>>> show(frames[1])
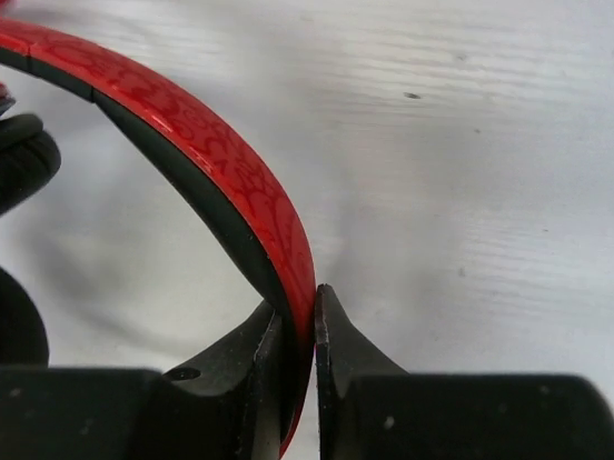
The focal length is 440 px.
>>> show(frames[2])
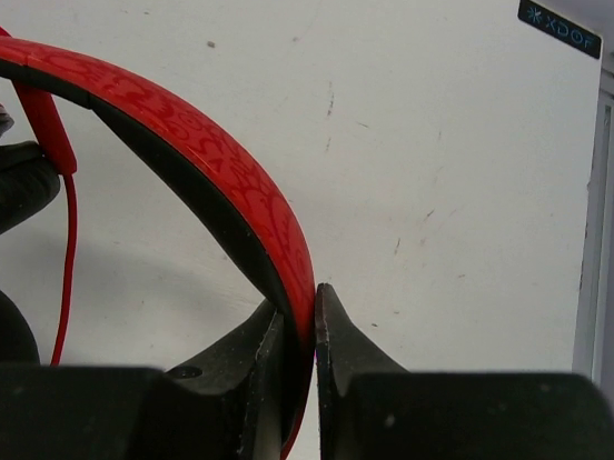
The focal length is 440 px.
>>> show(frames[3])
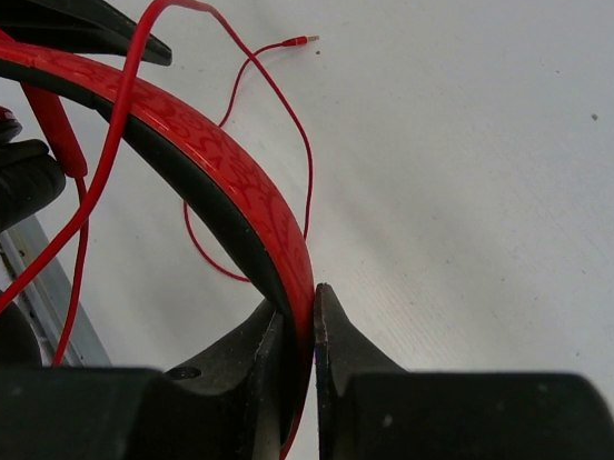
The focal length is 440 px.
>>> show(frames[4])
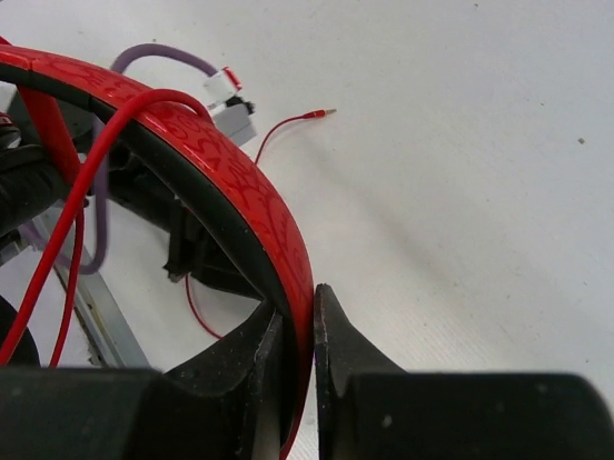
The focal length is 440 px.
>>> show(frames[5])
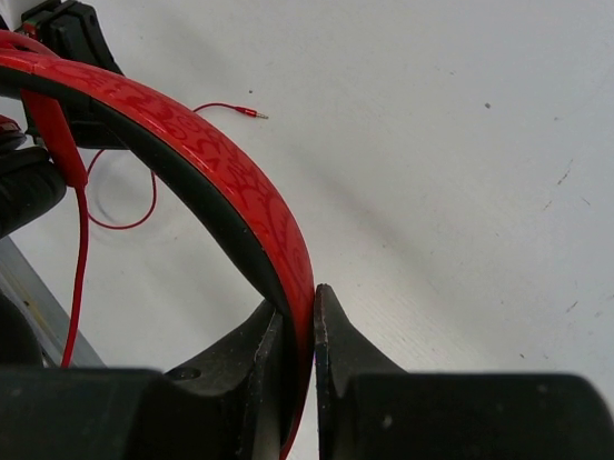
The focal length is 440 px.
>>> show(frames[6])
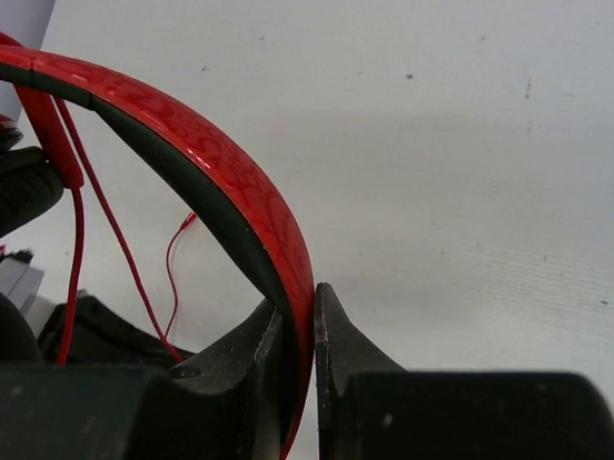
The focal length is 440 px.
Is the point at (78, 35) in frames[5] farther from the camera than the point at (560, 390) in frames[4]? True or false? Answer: True
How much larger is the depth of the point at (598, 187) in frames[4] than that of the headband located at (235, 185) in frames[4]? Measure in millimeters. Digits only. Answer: 306
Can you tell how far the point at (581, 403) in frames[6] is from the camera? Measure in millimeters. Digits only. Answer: 32
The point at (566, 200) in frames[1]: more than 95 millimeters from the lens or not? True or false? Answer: True
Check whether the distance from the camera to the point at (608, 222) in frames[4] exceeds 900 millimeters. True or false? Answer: False
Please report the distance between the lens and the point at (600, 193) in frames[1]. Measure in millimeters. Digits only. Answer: 151
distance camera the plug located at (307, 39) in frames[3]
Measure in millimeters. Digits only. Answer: 437
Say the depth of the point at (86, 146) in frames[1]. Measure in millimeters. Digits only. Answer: 207
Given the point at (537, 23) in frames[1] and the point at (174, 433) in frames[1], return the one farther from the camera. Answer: point at (537, 23) in frames[1]
